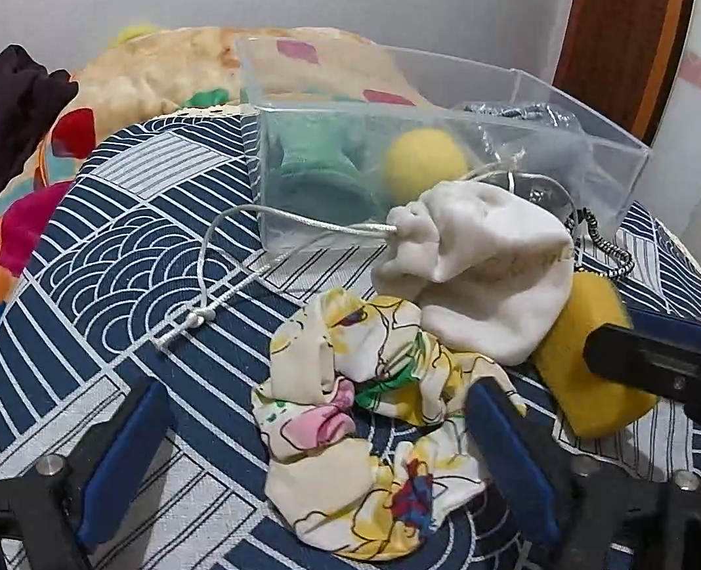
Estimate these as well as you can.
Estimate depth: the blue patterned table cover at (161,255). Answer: 16.8 cm
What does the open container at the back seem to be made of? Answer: It seems to be made of clear plastic.
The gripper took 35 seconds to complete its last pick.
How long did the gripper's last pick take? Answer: 35 seconds
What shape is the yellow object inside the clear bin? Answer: Round, like a ball
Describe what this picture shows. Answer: A gripper is positioned over a patterned scrunchie on a navy and white cloth, with a white drawstring pouch, a yellow sponge and a clear bin of small items nearby.
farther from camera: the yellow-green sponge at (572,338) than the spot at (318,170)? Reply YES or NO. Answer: NO
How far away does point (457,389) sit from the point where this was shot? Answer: 12.2 cm
